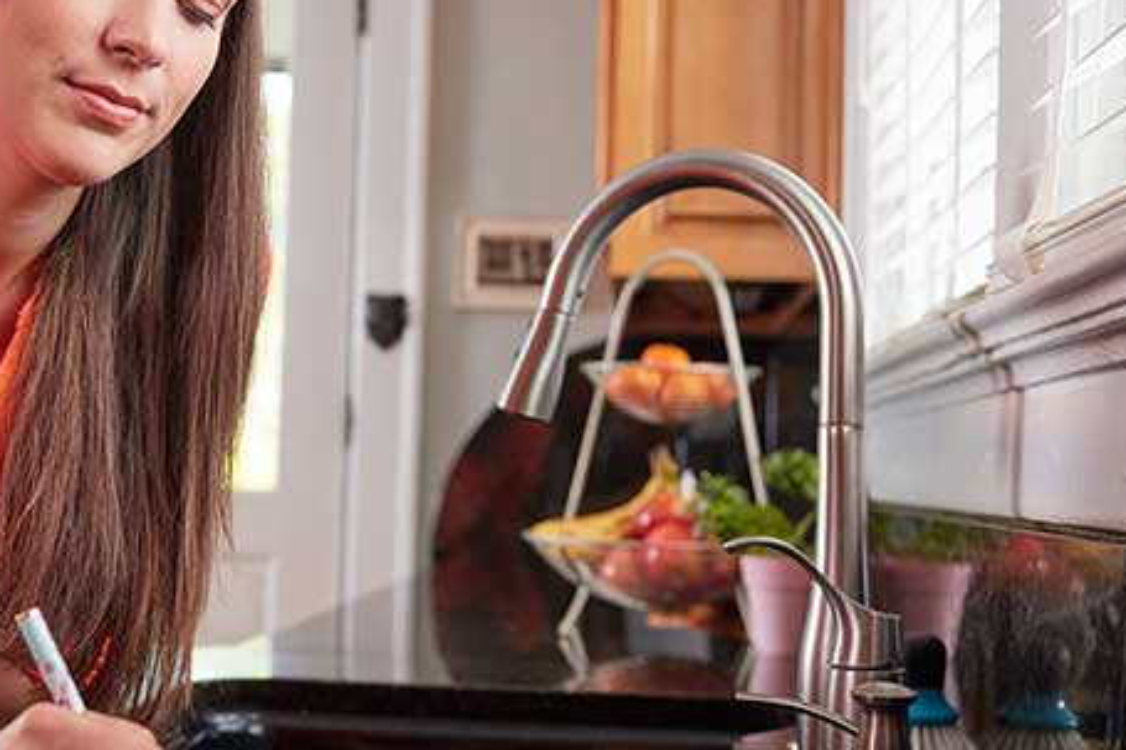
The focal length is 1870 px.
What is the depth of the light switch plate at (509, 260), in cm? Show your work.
Edge pixels: (460, 239), (561, 239)
Actual size ~ 19.8 cm
Size in pixels = 561 - 460 = 101 px
Distance = focal length * actual size / size in pixels = 1870 * 19.8 / 101 = 366.6 cm
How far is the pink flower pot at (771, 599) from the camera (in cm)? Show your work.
Edge pixels: (775, 553), (775, 660)
Actual size ~ 10.0 cm
Size in pixels = 660 - 553 = 107 px
Distance = focal length * actual size / size in pixels = 1870 * 10.0 / 107 = 174.8 cm
